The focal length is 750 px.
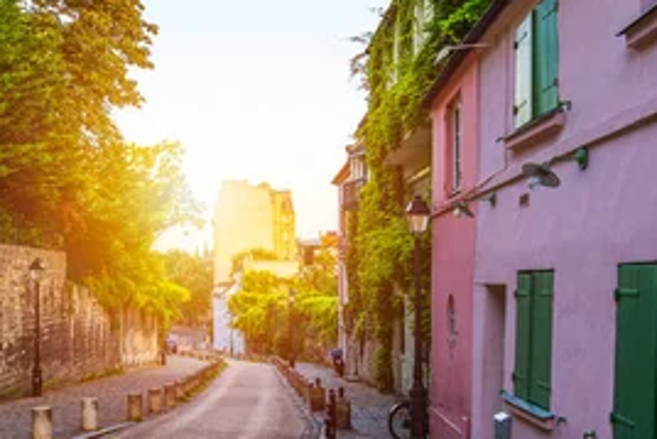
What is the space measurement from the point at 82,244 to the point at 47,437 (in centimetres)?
1571

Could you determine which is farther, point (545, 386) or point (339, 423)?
point (339, 423)

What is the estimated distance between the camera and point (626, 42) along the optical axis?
23.0 ft

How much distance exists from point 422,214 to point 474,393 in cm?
364

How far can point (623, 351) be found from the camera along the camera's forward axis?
22.2 feet

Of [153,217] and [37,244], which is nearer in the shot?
[37,244]

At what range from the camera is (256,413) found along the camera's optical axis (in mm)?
19622

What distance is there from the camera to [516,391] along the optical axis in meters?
9.76

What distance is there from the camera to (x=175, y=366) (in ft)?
137

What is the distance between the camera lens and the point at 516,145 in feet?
32.3

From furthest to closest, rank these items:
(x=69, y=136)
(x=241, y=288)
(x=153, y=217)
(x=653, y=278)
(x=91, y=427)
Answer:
(x=241, y=288) → (x=153, y=217) → (x=69, y=136) → (x=91, y=427) → (x=653, y=278)

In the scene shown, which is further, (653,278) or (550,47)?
(550,47)

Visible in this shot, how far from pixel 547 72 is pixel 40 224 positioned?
17.5 m

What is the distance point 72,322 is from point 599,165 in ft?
69.3

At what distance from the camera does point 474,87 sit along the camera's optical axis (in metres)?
12.0

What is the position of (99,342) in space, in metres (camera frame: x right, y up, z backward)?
(-9.19, -4.91, -28.80)

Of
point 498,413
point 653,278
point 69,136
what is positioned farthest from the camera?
point 69,136

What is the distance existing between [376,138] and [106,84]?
901 centimetres

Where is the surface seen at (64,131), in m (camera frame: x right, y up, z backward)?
(-7.33, 2.45, -19.70)

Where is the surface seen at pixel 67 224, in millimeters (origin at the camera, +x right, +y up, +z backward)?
(-8883, -182, -24184)

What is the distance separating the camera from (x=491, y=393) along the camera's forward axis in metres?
10.9

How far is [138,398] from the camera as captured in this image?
16.3 m

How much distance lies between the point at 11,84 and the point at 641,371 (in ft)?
48.8
